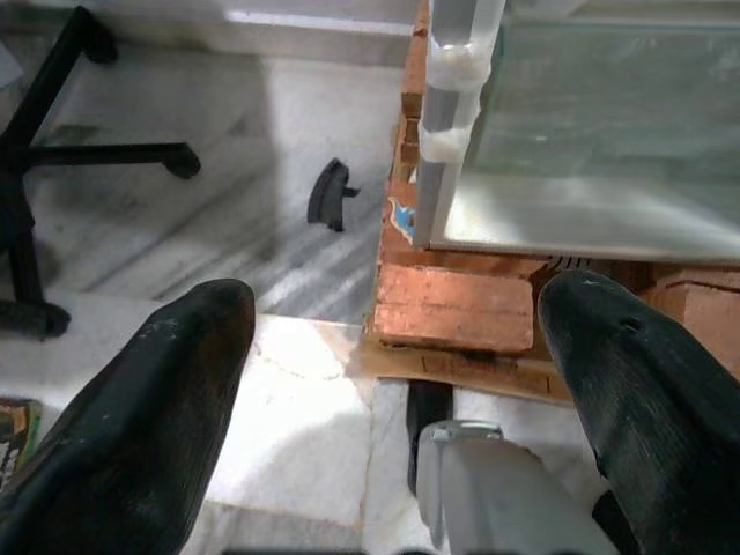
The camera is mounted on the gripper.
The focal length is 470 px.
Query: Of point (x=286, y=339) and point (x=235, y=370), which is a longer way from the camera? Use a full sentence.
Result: Given point (x=286, y=339) and point (x=235, y=370), the farther one from the lens is point (x=286, y=339).
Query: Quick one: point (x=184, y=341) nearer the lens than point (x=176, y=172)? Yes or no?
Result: Yes
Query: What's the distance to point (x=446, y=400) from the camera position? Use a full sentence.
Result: In this image, the depth of point (x=446, y=400) is roughly 0.655 m.
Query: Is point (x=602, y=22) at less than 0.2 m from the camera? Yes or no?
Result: No
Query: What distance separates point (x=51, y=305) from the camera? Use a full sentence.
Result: Point (x=51, y=305) appears at a camera distance of 0.723 m.
